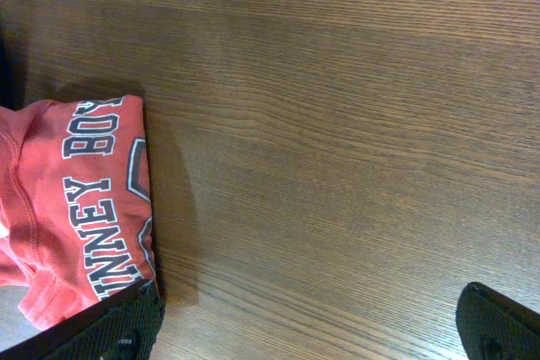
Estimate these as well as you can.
1. Fingertips: closer than 60 centimeters to the orange-red garment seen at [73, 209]? Answer yes or no.
yes
